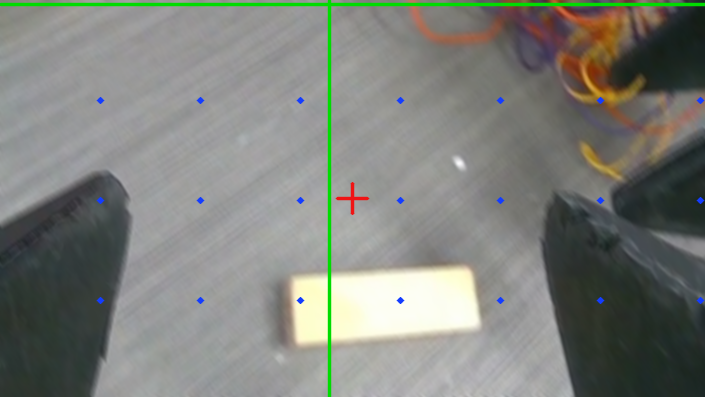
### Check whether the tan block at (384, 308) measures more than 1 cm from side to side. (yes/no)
yes

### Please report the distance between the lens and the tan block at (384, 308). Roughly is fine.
28 cm, roughly.

